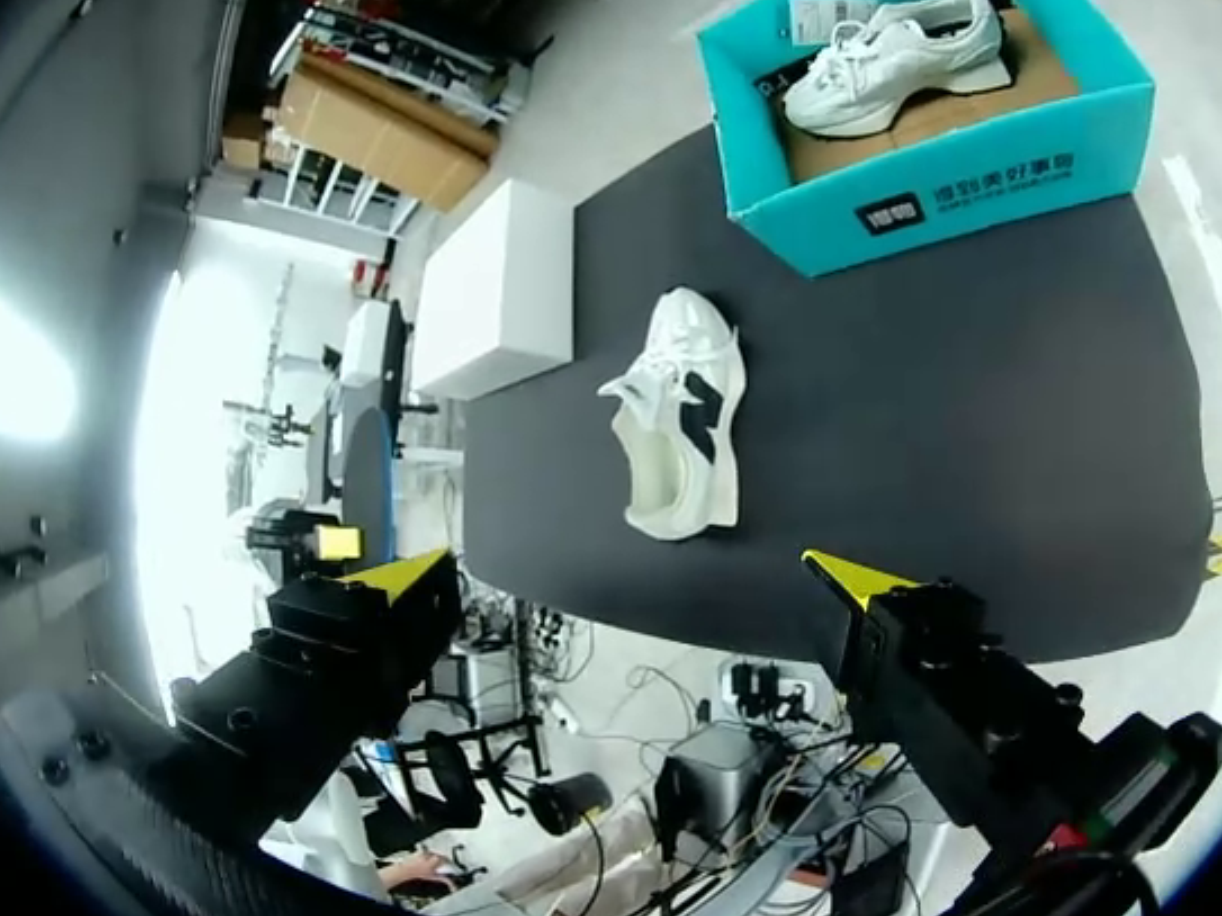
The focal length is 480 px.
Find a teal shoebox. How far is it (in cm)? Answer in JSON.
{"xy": [944, 199], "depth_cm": 31.3}
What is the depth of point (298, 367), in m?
3.363
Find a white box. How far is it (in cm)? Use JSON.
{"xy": [498, 291], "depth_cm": 68.9}
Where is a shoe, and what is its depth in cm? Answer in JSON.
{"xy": [678, 412], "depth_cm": 48.7}
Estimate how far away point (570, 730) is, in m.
1.687
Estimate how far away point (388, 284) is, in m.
4.627
